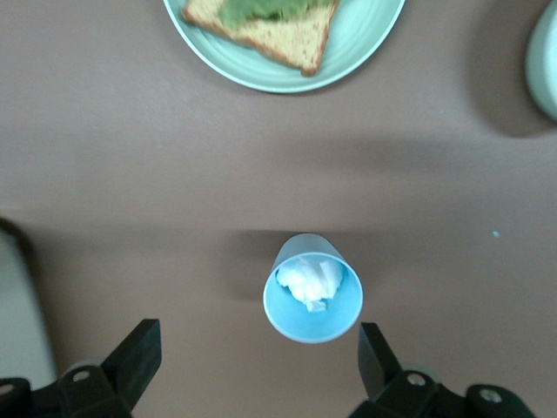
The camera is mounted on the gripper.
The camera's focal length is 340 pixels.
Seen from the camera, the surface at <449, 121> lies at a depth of 30.7 cm.
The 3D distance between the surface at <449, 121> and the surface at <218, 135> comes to 21.3 cm.
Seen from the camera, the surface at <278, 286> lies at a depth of 31.3 cm.
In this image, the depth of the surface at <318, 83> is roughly 27.8 cm.
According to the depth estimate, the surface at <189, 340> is 36.8 cm from the camera.
